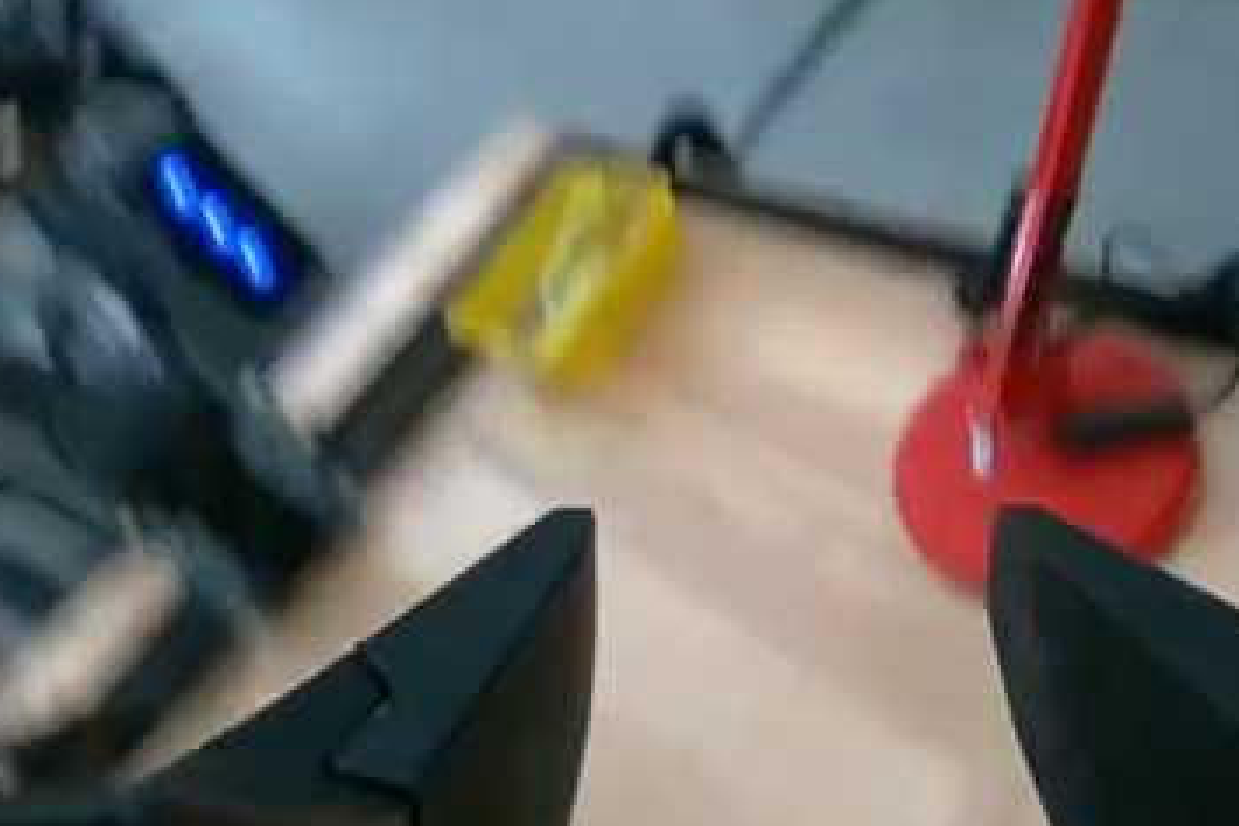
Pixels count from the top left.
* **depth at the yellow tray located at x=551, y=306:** 80.6 centimeters
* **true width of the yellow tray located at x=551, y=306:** 16.4 centimeters
